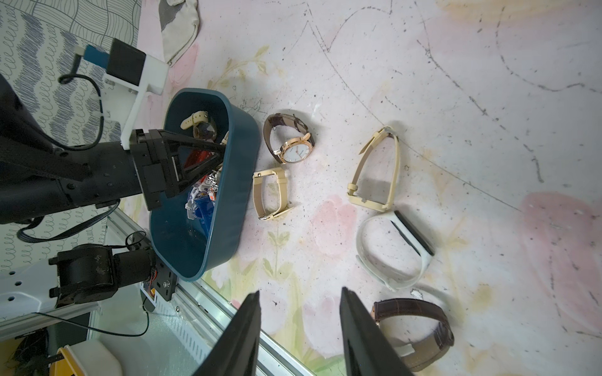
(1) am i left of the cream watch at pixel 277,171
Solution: No.
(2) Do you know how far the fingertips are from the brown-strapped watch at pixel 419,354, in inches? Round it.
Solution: ~6in.
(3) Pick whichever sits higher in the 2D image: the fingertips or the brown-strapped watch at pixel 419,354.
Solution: The fingertips.
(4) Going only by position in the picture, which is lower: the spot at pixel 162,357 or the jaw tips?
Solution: The spot at pixel 162,357.
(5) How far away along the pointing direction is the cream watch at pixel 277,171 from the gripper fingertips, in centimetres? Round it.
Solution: ~18cm.
